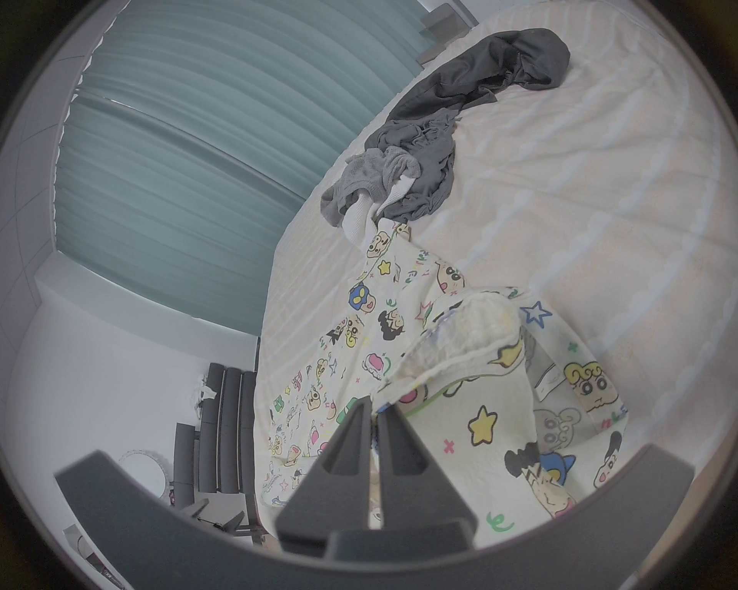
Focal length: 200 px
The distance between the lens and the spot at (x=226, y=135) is 85 cm.
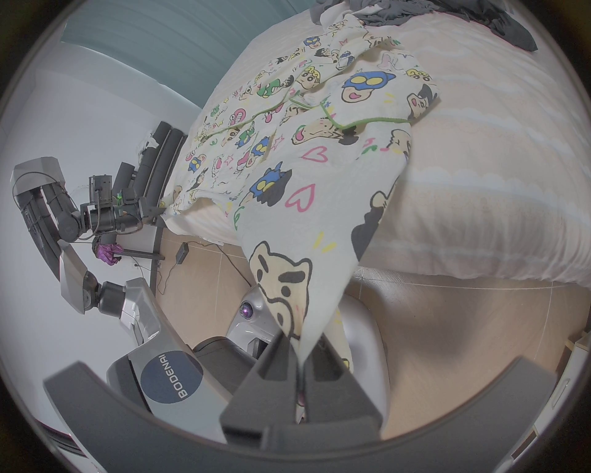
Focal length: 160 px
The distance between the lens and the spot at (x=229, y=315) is 81 cm.
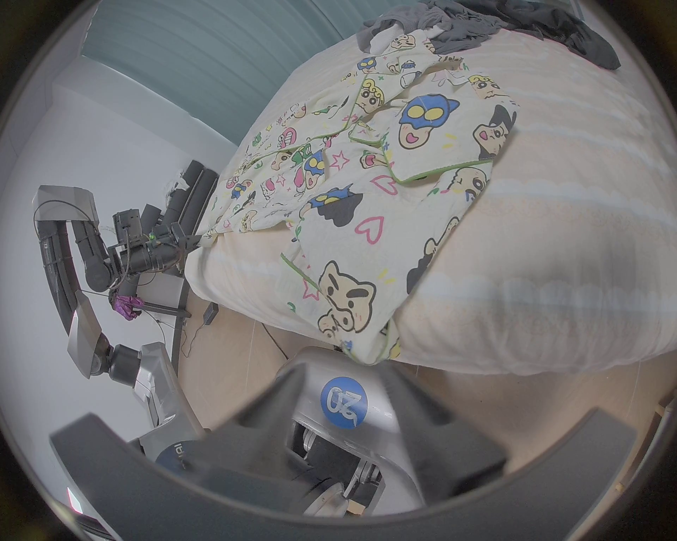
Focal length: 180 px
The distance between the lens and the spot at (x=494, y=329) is 9 cm.
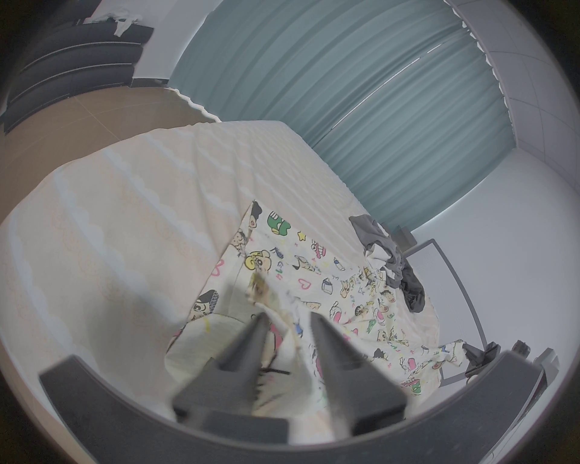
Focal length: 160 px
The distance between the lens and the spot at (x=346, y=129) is 118 cm.
